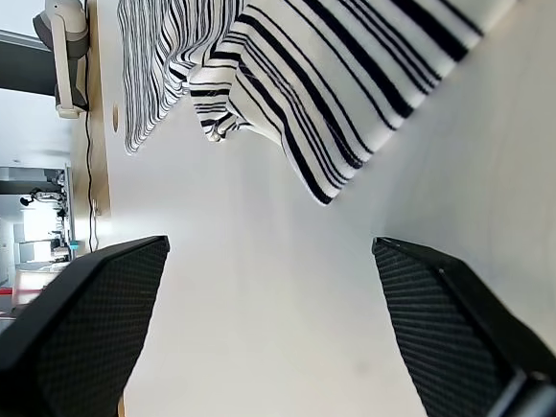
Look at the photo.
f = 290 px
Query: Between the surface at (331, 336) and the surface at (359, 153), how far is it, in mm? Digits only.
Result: 74
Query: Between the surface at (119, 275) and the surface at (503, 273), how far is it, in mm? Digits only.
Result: 98
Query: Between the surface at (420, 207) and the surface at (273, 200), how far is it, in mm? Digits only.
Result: 70
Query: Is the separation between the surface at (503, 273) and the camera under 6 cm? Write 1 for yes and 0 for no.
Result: 0
